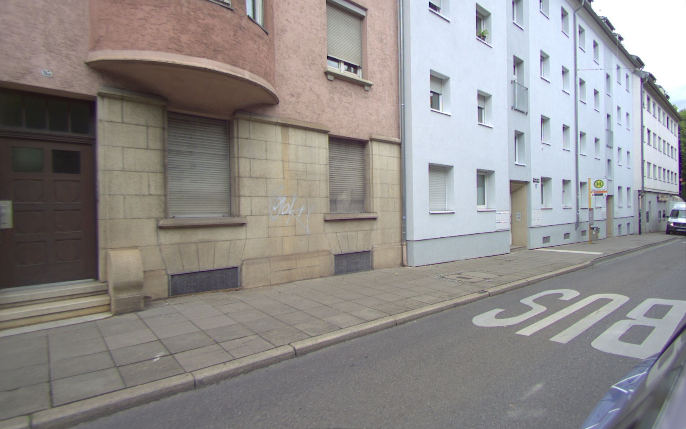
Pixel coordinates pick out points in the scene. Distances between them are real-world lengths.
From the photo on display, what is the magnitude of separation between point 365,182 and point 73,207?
6339 mm

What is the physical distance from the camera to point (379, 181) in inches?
377

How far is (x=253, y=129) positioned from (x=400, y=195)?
186 inches

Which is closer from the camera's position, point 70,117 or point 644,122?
point 70,117

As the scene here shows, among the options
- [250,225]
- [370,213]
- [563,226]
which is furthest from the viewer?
[563,226]

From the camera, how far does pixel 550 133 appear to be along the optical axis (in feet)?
55.0

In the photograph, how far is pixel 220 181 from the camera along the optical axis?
7.02 m

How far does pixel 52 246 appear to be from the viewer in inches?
212

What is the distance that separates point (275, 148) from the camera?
7499 millimetres

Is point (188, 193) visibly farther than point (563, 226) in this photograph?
No

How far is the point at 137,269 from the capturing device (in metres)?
5.35

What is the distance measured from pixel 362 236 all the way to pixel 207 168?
163 inches

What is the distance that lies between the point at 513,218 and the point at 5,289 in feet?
52.5

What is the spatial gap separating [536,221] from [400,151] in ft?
28.8

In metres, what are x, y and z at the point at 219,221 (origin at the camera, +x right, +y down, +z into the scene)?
(-2.22, 0.20, 6.61)

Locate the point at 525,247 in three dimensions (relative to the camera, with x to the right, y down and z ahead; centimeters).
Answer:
(793, 150, 1499)

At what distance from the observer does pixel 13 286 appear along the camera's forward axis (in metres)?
5.11

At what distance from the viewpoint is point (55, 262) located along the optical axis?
543 centimetres

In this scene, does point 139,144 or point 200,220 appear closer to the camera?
point 139,144

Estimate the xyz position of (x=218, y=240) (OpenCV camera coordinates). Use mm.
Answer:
(-2259, 543, 6676)

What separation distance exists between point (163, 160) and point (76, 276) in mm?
2196

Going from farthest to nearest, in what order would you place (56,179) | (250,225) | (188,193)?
(250,225)
(188,193)
(56,179)

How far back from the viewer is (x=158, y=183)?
6.02 metres
